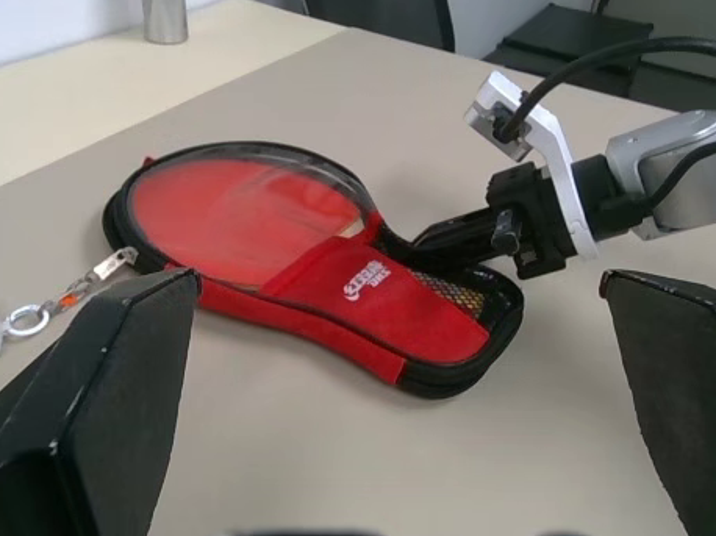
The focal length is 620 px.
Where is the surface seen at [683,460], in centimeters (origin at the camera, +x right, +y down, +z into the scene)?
(4.2, 2.5, 8.0)

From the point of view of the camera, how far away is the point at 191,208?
0.42 metres

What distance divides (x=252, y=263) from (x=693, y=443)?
33.1cm

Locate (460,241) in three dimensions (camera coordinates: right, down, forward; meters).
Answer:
(0.063, -0.017, 0.380)

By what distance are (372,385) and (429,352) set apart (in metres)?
0.04

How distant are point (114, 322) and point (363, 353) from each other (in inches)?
10.53

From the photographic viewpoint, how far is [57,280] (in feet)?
1.23

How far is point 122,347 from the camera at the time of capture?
0.07 meters

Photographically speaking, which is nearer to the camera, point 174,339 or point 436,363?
point 174,339

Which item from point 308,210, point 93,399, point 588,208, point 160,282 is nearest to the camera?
point 93,399

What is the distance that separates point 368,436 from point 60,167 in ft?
1.13

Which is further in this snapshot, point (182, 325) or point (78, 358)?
point (182, 325)

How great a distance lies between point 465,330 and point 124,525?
0.971ft

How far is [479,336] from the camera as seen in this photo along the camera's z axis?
0.35m

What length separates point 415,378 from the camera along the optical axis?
327 millimetres

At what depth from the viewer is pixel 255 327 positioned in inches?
14.20

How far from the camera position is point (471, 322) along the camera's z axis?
0.36 m

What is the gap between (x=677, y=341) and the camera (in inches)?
3.23

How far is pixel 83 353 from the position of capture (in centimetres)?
6.7

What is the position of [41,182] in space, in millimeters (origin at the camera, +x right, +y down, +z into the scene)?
(-246, -67, 466)

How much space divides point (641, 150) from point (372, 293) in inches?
6.60

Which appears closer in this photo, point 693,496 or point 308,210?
point 693,496

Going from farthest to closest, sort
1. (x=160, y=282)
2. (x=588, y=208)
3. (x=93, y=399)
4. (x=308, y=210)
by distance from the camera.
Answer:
1. (x=308, y=210)
2. (x=588, y=208)
3. (x=160, y=282)
4. (x=93, y=399)
